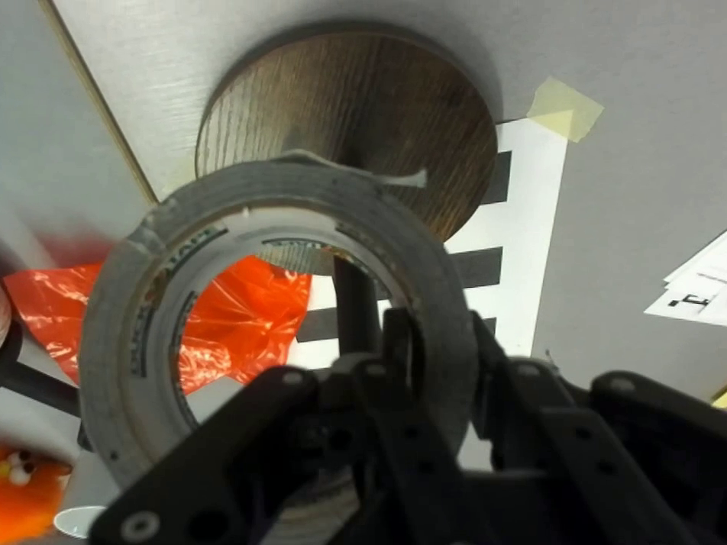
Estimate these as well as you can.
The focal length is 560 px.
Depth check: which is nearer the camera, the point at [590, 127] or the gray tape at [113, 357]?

The gray tape at [113, 357], by the look of it.

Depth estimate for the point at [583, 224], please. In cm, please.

38.5 centimeters.

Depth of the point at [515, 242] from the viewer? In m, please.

The point at [515, 242] sits about 0.392 meters away.

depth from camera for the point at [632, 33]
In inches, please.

11.4 inches.

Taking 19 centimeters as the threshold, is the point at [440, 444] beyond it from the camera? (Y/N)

N

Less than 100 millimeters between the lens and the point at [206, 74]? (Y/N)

N

